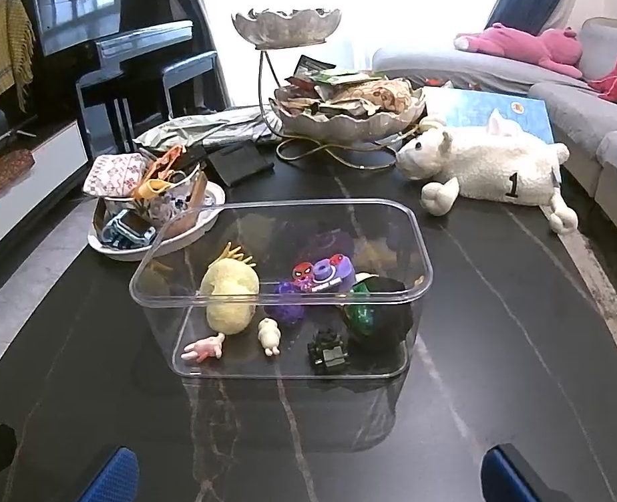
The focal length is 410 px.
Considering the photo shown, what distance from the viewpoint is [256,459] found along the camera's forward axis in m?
0.276

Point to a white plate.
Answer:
[215,197]

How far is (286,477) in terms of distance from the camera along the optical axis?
0.863 feet

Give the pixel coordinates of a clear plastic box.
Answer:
(278, 206)

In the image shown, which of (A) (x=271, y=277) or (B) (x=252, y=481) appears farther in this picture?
(A) (x=271, y=277)

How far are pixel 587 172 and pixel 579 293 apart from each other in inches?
42.67

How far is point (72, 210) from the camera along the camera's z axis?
1.719m

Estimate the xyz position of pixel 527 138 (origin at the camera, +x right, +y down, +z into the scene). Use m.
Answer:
(0.347, -0.194, 0.578)

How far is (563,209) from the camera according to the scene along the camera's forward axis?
1.666 ft

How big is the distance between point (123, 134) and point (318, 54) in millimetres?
1381

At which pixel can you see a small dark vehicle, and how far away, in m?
(327, 347), 0.334 m

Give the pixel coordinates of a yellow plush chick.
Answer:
(228, 287)

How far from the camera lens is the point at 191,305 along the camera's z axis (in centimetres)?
29.0

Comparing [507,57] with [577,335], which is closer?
[577,335]

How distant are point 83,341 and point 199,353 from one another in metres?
0.154

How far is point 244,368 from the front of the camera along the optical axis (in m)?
0.353

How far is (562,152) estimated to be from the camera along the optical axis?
0.569 metres

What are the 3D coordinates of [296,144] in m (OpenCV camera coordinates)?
(-0.025, -0.217, 0.818)

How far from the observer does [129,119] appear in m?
2.121

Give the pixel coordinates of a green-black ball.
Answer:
(376, 311)

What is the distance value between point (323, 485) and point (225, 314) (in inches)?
6.96

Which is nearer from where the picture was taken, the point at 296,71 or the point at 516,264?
the point at 516,264

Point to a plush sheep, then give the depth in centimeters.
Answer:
(489, 164), 56.8 centimeters
